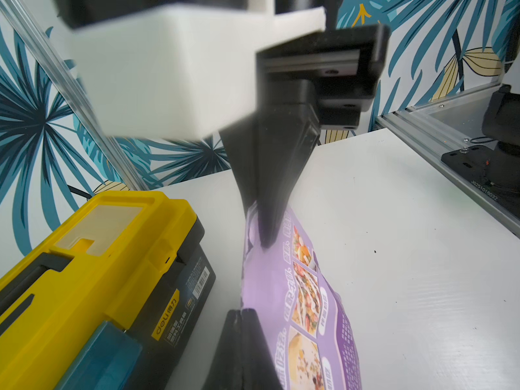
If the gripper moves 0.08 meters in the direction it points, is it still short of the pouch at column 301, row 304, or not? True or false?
False.
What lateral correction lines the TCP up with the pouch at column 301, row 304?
Right by 0.039 meters.
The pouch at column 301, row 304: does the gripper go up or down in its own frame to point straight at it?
Down.
